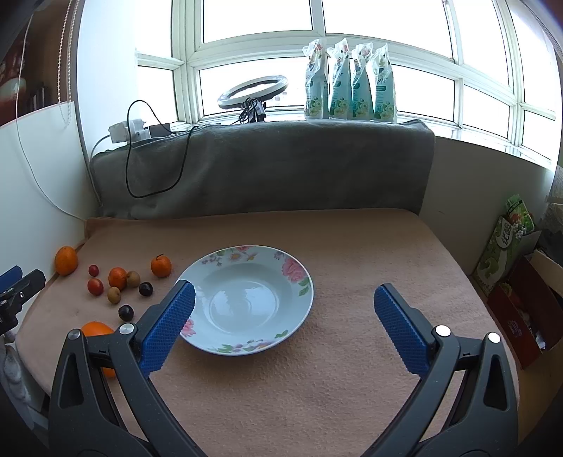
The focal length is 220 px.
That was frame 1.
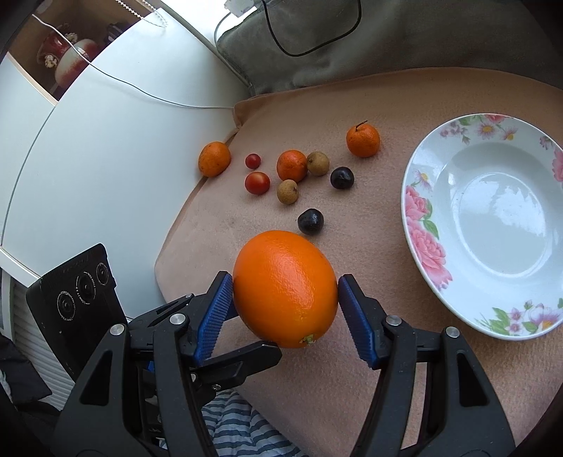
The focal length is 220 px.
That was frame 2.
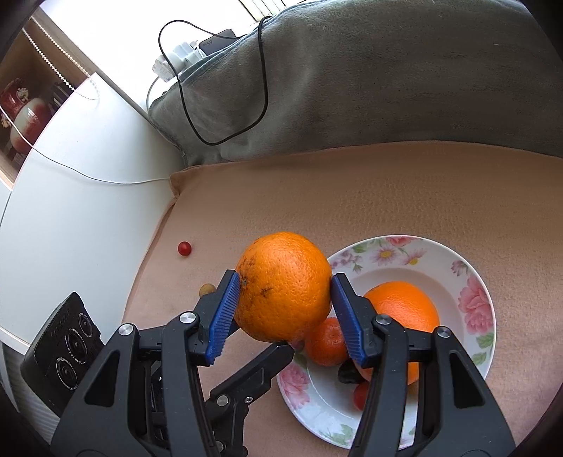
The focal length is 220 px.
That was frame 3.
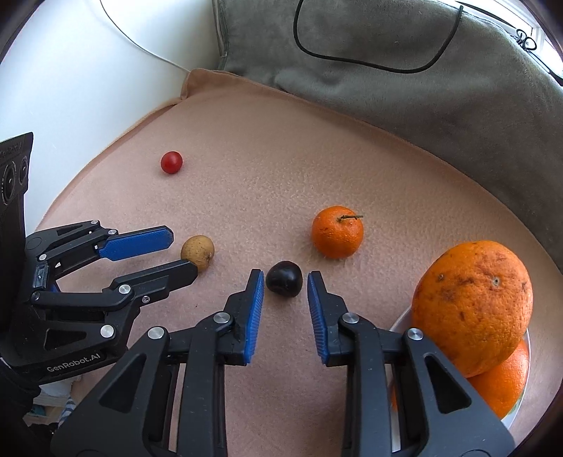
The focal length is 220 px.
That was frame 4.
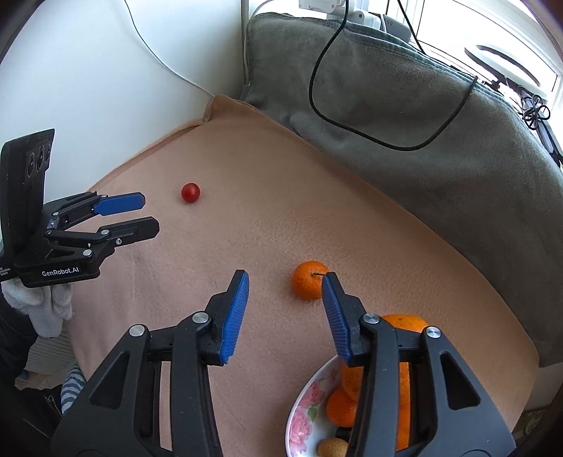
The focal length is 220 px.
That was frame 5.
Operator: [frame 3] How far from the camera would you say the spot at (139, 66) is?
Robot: 32.1 centimeters
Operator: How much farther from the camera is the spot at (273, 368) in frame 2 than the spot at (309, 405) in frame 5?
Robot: 2.7 centimeters
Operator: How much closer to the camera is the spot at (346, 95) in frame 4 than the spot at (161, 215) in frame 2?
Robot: 18.6 centimeters
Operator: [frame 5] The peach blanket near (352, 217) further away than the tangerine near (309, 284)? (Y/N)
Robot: Y
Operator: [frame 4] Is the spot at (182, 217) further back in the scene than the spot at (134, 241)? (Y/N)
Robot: Y
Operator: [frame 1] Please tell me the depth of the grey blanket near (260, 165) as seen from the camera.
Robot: 38.3 centimeters
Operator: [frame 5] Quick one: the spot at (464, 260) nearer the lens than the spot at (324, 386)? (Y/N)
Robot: N
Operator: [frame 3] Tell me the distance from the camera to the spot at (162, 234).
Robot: 44.2 centimeters
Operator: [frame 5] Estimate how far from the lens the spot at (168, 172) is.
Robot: 29.1 centimeters
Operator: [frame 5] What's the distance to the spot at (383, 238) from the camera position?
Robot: 23.7 centimeters
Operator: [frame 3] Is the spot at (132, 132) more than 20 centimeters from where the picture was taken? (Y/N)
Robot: Y
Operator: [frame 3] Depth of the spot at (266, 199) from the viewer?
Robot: 31.0 centimeters
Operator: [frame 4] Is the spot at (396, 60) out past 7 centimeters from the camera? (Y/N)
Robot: Y
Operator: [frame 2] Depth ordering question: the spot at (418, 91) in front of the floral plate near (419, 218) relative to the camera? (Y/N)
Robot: N
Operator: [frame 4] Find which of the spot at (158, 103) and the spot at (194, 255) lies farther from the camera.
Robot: the spot at (158, 103)
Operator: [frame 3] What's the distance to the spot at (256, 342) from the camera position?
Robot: 20.8 centimeters
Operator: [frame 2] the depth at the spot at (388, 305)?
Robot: 13.1 centimeters
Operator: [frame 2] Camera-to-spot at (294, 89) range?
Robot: 37.6 centimeters
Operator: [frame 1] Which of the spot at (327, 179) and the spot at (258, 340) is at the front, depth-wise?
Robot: the spot at (258, 340)
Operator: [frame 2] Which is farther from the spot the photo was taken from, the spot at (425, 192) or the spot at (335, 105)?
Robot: the spot at (335, 105)
